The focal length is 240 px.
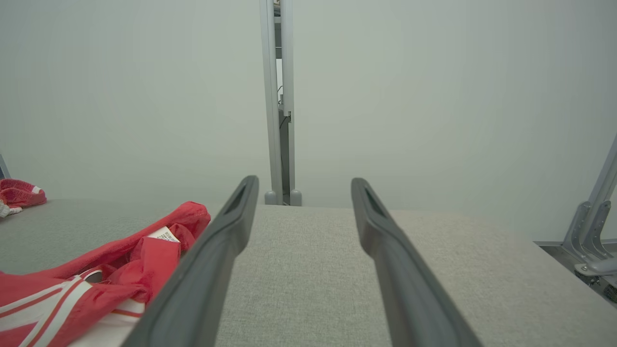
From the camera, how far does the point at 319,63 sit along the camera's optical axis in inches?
25.47

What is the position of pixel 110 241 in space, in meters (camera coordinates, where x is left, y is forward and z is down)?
(0.289, 0.339, 0.102)

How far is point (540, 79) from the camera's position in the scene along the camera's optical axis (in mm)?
601

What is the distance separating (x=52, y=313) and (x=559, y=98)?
1.032 metres

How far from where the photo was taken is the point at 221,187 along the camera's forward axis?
786 mm

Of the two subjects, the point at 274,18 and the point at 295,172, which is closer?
the point at 274,18

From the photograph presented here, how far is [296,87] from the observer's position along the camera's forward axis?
67.5cm

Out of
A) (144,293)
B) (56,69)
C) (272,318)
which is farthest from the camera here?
(56,69)

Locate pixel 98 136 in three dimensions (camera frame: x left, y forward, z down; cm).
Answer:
(67.5, 74.6, -11.5)

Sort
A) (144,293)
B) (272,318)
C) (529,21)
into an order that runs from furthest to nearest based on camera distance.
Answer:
(529,21) → (272,318) → (144,293)

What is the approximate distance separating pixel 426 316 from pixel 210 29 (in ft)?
2.502

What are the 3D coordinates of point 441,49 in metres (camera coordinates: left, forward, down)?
(-0.351, 0.604, -0.318)

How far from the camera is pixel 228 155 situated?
74.7 cm

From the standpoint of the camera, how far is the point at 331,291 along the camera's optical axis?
255 mm

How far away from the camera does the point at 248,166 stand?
2.479 ft

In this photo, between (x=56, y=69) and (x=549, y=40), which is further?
(x=56, y=69)

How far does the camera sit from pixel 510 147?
26.38 inches

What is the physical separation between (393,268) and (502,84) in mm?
787

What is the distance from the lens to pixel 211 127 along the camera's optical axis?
718 millimetres

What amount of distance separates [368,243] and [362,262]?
0.769 ft

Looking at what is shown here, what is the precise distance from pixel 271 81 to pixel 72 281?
1.965 ft

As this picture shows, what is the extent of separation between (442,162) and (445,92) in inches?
7.94

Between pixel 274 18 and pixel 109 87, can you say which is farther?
pixel 109 87
